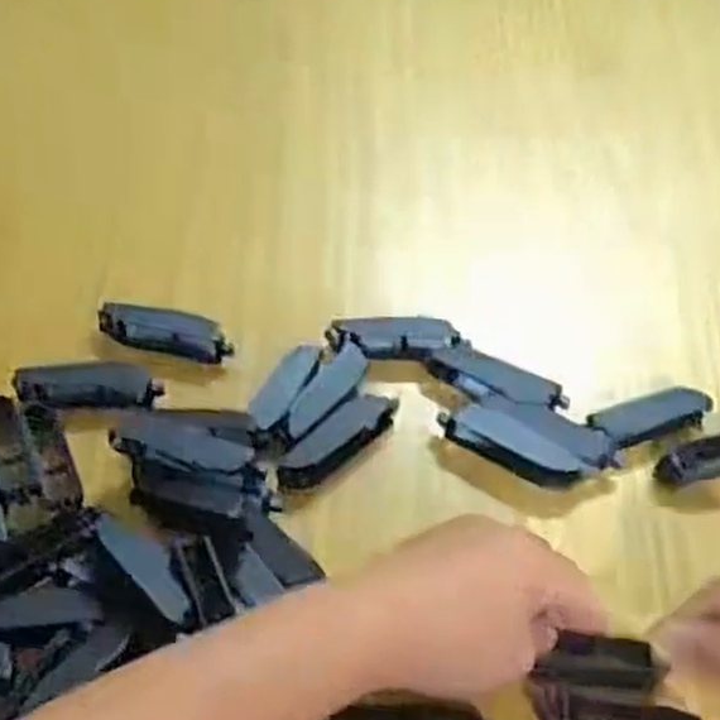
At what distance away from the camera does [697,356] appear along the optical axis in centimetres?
55.1

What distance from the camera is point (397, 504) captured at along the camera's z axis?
1.553 ft

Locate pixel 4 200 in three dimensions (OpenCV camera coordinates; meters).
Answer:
(-0.221, -0.098, 0.594)

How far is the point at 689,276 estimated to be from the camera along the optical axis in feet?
1.958

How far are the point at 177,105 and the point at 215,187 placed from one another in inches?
4.07

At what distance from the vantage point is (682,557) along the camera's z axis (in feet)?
1.485

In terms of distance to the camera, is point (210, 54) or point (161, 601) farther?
point (210, 54)

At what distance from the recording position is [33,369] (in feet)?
1.630

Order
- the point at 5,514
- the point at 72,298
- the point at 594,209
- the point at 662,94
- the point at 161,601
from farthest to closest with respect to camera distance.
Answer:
the point at 662,94 → the point at 594,209 → the point at 72,298 → the point at 5,514 → the point at 161,601

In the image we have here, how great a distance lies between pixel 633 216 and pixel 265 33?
1.003 ft

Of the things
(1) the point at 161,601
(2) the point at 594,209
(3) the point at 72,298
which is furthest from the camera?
(2) the point at 594,209

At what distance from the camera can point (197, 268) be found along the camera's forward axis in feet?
1.869

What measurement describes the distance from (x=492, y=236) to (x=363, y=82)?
0.538ft

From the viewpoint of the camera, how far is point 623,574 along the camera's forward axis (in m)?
0.448

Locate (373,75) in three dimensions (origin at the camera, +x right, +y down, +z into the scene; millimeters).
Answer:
(7, -199, 709)

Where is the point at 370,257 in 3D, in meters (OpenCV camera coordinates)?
(0.005, -0.061, 0.597)

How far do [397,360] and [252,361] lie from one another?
0.261ft

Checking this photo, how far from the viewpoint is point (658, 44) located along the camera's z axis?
2.477 feet

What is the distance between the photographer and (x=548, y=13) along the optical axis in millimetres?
776

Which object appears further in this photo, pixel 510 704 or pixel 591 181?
pixel 591 181

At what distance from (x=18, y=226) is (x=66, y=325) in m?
0.091

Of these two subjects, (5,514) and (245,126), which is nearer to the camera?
(5,514)

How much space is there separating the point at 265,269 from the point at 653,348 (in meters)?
0.227
